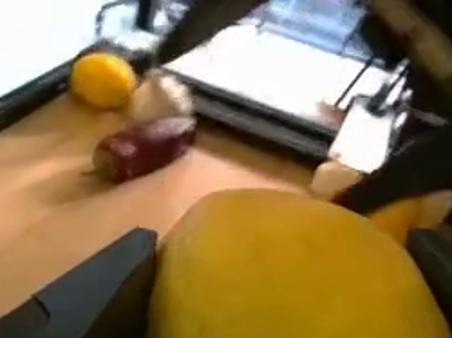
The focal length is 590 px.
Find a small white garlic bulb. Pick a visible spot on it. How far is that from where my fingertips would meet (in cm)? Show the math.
Where the fingertips would meet: pixel (285, 256), depth: about 11.0 cm
Small white garlic bulb: pixel (160, 100), depth: about 56.1 cm
Ahead = object depth - fingertip depth = 56.1 - 11.0 = 45.1 cm
Right of the fingertips: about -7.8 cm
Down from the fingertips: about -7.0 cm
Total distance = sqrt(ahead^2 + right^2 + down^2) = sqrt(45.1^2 + (-7.8)^2 + (-7.0)^2) = 46.3 cm
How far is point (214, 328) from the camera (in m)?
0.080
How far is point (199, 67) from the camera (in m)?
0.690
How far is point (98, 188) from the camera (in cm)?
48.8
